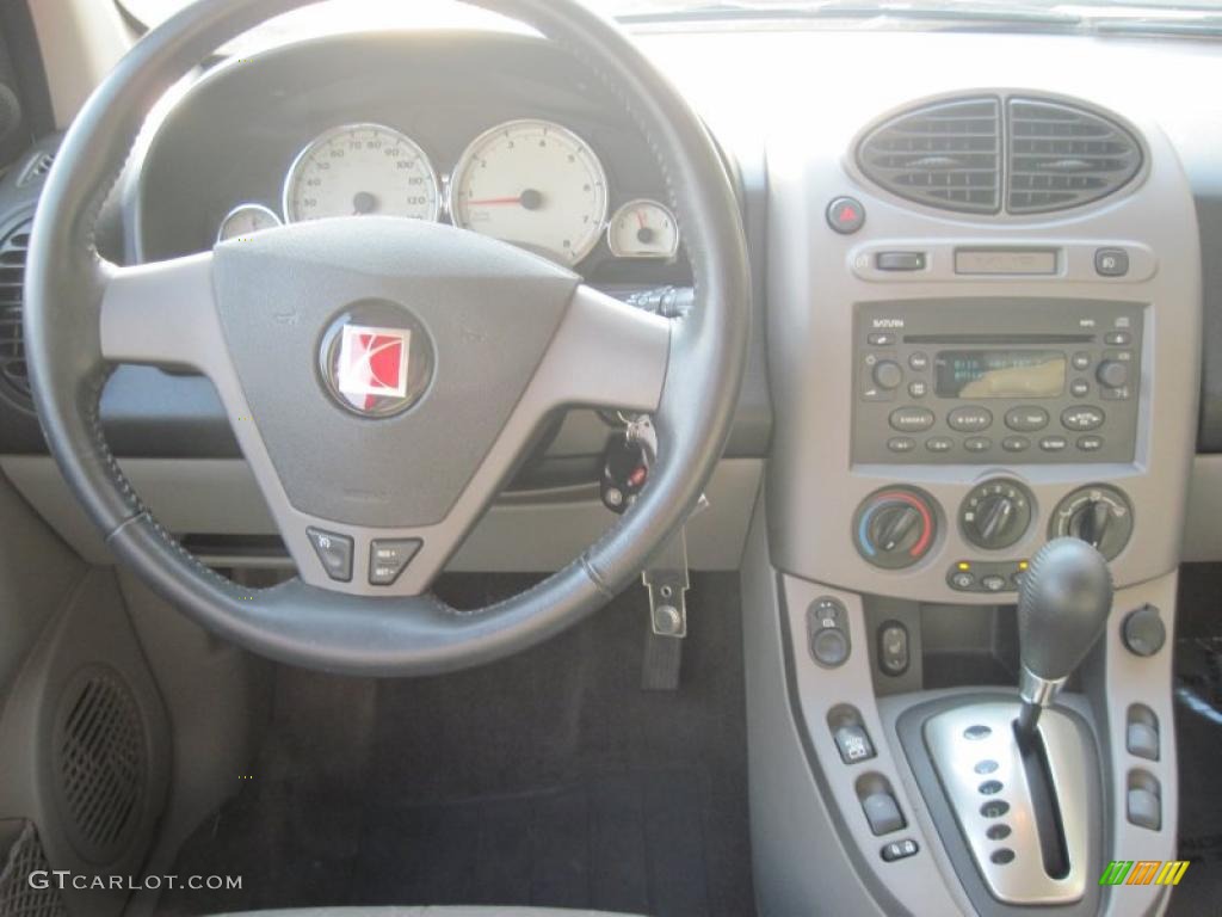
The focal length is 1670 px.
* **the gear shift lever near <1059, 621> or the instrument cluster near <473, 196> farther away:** instrument cluster
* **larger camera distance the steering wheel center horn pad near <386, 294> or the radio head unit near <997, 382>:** radio head unit
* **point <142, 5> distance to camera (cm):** 129.5
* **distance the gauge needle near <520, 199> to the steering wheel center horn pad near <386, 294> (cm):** 23.7
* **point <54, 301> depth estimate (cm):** 96.0
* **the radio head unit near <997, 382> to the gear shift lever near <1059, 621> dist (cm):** 19.6
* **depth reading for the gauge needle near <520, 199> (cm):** 116.9
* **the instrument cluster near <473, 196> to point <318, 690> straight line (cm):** 53.4
